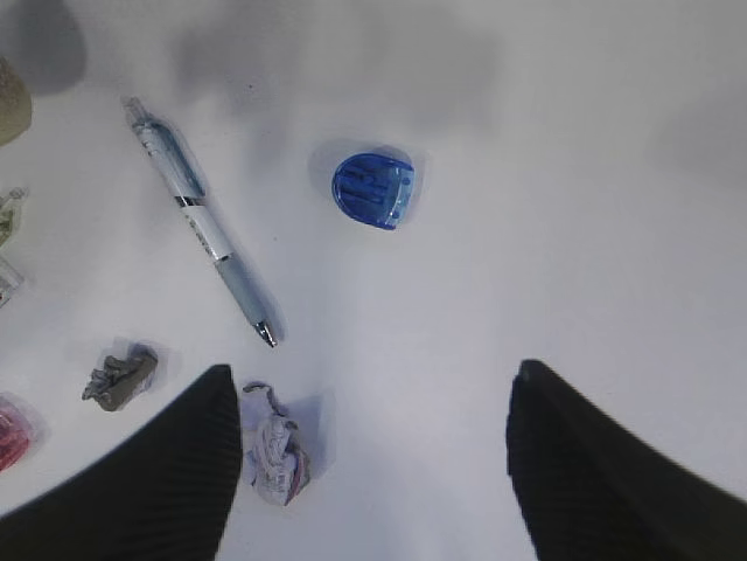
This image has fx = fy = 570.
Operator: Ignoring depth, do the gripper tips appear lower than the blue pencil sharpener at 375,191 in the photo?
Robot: yes
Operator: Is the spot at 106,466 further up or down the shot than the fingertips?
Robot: down
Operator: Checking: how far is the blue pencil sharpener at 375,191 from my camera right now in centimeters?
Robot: 29.7
